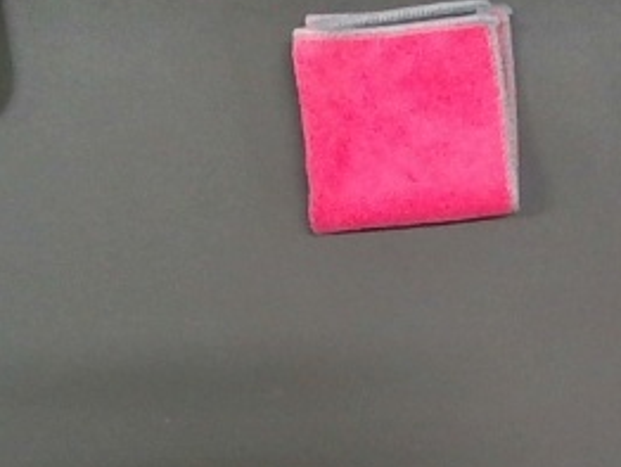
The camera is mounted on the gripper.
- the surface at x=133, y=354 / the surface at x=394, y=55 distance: 9.7 inches
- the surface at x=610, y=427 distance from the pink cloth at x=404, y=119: 8.9 inches
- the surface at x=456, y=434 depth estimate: 22.0 inches
